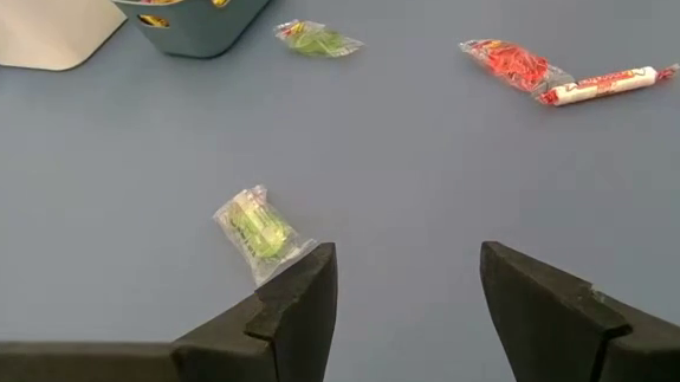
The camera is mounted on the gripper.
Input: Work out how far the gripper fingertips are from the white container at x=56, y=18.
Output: 41.9 centimetres
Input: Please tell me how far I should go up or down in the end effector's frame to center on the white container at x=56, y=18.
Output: up by 9.1 centimetres
